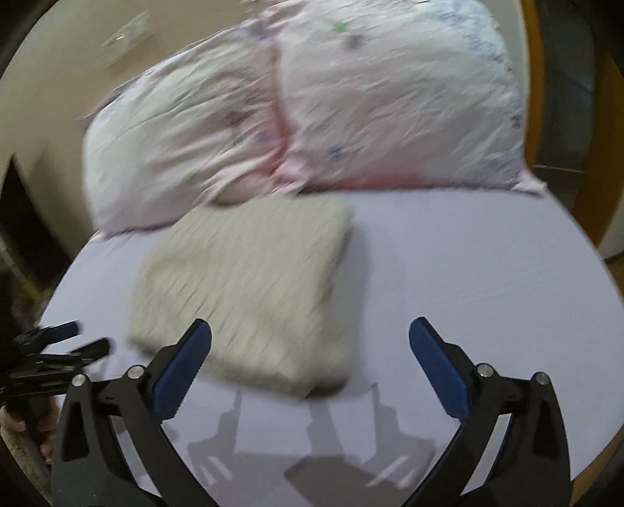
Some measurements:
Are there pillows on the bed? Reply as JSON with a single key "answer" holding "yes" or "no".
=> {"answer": "yes"}
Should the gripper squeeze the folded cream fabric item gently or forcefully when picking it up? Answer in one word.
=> Gently
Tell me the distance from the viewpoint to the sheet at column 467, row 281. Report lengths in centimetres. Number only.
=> 21.6
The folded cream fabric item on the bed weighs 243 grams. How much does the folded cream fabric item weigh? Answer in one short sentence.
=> The folded cream fabric item weighs 243 grams.
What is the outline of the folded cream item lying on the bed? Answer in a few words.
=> Roughly rectangular, with rounded corners
